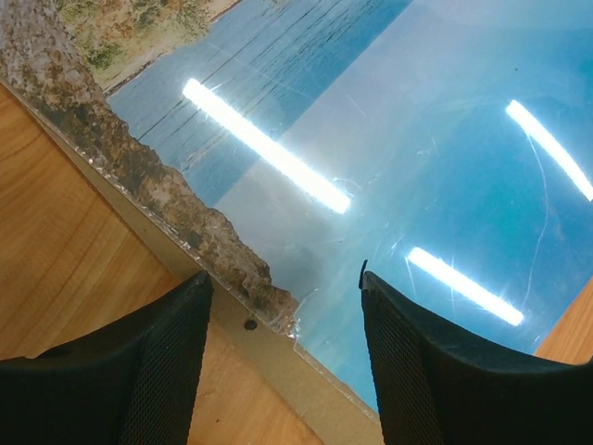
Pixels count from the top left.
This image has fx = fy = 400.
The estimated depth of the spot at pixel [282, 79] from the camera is 15.3 centimetres.
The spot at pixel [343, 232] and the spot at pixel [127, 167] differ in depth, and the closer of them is the spot at pixel [127, 167].
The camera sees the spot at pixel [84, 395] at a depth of 5.6 centimetres.
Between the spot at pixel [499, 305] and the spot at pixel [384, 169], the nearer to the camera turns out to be the spot at pixel [384, 169].
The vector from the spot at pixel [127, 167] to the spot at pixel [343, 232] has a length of 9.0 centimetres.
